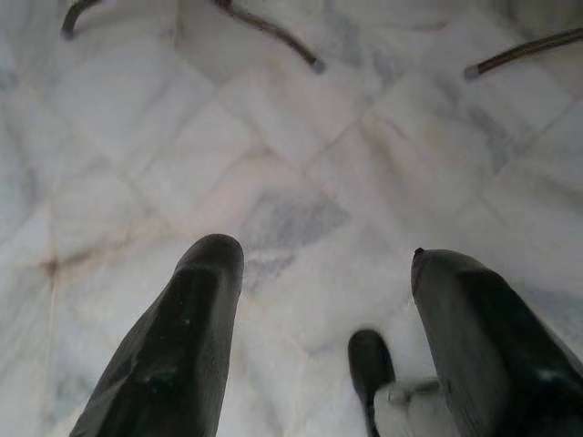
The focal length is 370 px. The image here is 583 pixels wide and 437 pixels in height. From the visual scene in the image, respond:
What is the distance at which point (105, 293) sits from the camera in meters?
0.701

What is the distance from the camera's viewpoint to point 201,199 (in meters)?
0.747

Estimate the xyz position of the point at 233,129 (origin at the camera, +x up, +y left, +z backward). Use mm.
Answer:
(194, 147, -799)

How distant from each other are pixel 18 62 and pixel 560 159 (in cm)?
125.7

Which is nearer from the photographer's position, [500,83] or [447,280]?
[447,280]

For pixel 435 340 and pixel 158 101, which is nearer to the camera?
pixel 435 340

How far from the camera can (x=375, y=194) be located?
0.727 metres

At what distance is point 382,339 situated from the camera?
0.640 m

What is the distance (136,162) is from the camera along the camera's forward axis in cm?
79.6

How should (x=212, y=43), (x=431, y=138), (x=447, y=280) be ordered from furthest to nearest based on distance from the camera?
(x=212, y=43)
(x=431, y=138)
(x=447, y=280)

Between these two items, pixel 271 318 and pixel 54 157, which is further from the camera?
pixel 54 157

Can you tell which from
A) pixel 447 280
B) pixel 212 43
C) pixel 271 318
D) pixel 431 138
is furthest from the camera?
pixel 212 43

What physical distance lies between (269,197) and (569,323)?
57.6 centimetres

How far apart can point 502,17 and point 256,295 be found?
84.7cm

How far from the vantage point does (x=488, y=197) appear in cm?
72.2

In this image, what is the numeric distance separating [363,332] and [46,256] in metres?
0.639

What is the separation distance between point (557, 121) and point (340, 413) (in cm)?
74.3

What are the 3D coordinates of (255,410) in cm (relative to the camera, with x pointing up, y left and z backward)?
(-32.2, 7.8, -62.2)

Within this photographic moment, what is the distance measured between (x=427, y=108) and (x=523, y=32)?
0.314 metres

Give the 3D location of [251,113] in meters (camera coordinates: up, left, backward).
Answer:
(0.233, 0.109, -0.810)

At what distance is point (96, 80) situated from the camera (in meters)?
0.865

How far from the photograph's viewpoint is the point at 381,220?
0.709 metres

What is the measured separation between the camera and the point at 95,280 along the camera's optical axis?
71.0cm
